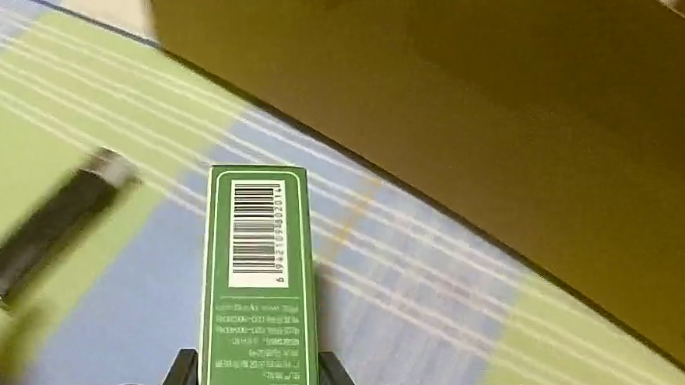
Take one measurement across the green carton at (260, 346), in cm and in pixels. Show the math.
Physical size ~ 2.6 cm
Endpoints: (200, 345), (318, 347)
Apparent size = sqrt((318 - 200)**2 + (347 - 345)**2) = 118 px
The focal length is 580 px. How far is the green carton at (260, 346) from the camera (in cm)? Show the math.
Depth = focal length * physical size / apparent size = 580 * 2.6 / 118 = 12.8 cm
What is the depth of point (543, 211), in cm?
19.3
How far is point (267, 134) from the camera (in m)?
0.26
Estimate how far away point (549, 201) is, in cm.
18.8
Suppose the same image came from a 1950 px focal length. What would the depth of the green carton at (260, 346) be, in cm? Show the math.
Depth = focal length * physical size / apparent size = 1950 * 2.6 / 118 = 43.0 cm
